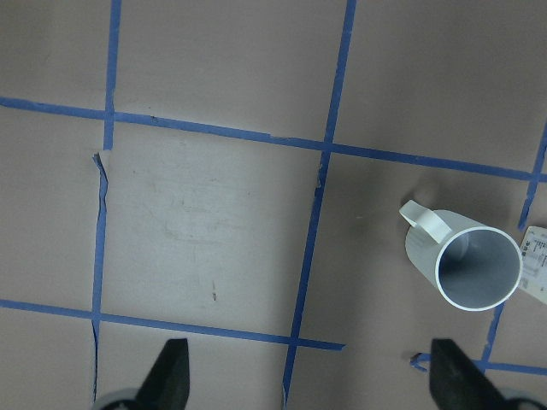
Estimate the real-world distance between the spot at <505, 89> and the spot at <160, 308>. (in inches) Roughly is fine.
about 18 inches

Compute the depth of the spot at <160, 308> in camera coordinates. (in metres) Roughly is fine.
about 0.47 metres

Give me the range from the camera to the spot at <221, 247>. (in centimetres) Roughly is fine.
about 46 centimetres

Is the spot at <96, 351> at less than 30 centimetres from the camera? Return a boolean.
false

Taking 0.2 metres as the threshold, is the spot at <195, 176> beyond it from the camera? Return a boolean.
true

